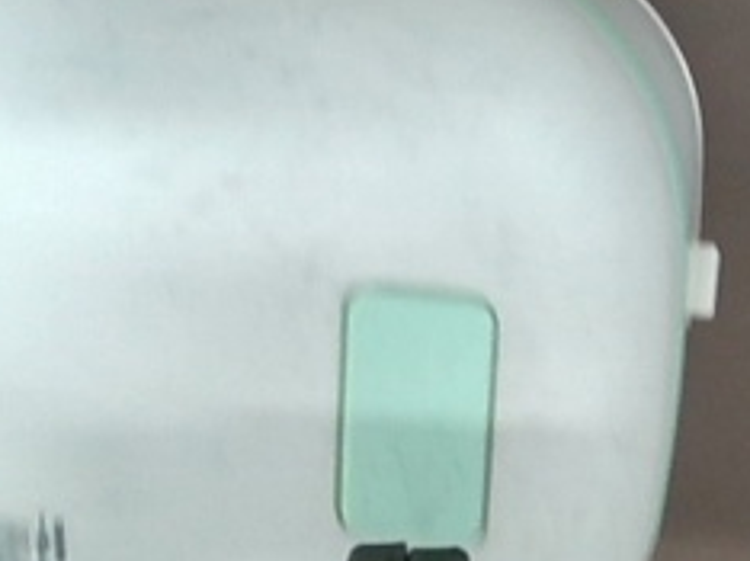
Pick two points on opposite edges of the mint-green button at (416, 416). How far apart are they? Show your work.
Real span ≈ 2.5 cm
Edge pixels: (340, 412), (490, 420)
Span in pixels = sqrt((490 - 340)^2 + (420 - 412)^2) = 150 px
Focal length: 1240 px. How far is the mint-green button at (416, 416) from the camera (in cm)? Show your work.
Distance = focal length * real span / span in pixels = 1240 * 2.5 / 150 = 20.7 cm
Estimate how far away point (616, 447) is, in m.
0.21
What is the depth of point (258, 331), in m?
0.20
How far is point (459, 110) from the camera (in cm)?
19.6
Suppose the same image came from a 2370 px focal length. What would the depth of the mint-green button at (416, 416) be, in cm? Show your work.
Distance = focal length * real span / span in pixels = 2370 * 2.5 / 150 = 39.5 cm
